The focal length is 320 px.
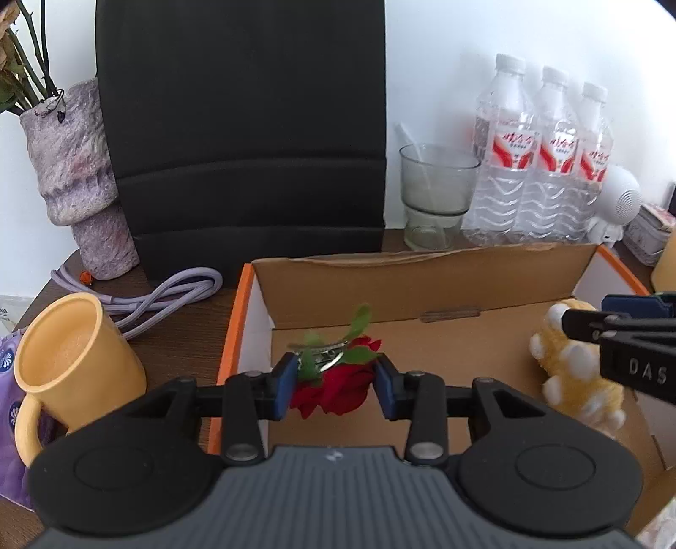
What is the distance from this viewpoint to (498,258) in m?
0.238

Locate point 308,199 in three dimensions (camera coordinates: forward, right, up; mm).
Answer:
(255, -23, 68)

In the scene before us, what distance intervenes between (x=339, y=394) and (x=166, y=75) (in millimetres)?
263

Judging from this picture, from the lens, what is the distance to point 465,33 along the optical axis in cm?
23.5

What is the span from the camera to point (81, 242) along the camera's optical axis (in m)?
0.291

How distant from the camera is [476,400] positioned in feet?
0.277

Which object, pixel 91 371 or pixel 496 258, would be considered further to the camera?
pixel 496 258

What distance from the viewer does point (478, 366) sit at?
0.733ft

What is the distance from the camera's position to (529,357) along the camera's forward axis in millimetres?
227

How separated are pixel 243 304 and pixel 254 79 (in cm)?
16.3

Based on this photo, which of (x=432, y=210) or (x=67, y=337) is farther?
(x=432, y=210)

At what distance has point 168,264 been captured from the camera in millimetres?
298

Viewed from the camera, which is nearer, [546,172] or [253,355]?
[253,355]

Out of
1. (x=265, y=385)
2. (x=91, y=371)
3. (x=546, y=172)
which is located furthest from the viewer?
(x=546, y=172)

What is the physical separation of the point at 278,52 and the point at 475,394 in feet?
0.770

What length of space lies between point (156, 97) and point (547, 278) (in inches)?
15.08

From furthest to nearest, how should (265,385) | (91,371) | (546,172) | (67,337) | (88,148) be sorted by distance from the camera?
(546,172)
(88,148)
(67,337)
(91,371)
(265,385)

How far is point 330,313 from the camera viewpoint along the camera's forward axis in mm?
255

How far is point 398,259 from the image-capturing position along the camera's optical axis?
0.229m

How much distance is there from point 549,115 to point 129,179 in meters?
0.435

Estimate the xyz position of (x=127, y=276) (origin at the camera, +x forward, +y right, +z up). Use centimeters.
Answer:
(33.3, -26.0, 0.8)

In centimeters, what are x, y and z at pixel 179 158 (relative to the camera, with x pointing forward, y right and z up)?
(23.3, -13.5, 10.7)

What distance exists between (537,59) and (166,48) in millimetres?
378
